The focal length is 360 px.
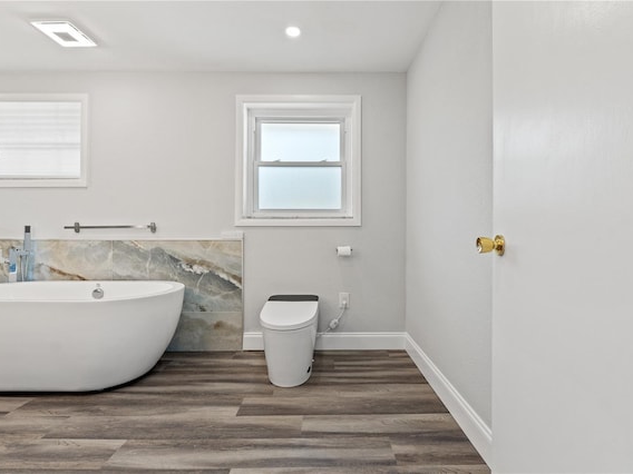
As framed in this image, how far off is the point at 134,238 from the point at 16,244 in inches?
37.3

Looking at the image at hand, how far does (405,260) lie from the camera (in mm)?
2887

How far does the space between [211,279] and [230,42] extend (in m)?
1.75

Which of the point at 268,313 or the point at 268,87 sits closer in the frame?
the point at 268,313

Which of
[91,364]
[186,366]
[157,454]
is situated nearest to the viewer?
[157,454]

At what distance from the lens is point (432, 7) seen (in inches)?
80.9

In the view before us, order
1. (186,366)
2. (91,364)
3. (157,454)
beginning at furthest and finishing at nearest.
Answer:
(186,366), (91,364), (157,454)

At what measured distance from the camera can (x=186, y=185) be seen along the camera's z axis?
9.57ft

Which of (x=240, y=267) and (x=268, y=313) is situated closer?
(x=268, y=313)

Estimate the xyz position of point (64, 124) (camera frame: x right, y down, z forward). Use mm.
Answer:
(-2070, -929, 3002)

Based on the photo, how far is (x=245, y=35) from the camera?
7.78 ft

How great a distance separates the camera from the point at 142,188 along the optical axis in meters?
2.93

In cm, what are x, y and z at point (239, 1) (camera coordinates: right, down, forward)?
(-44, -134, 205)

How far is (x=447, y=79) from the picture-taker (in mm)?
1884

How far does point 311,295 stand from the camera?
9.38 ft

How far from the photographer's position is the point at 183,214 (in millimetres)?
2921

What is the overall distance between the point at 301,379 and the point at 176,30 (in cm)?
236

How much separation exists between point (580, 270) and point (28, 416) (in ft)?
8.13

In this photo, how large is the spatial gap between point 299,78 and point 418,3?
1110mm

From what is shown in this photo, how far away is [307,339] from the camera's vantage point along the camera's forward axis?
2202 mm

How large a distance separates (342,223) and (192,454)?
1853 millimetres

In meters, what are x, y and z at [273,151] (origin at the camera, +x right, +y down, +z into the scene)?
(-0.36, -0.73, 3.07)

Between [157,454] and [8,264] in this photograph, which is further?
[8,264]
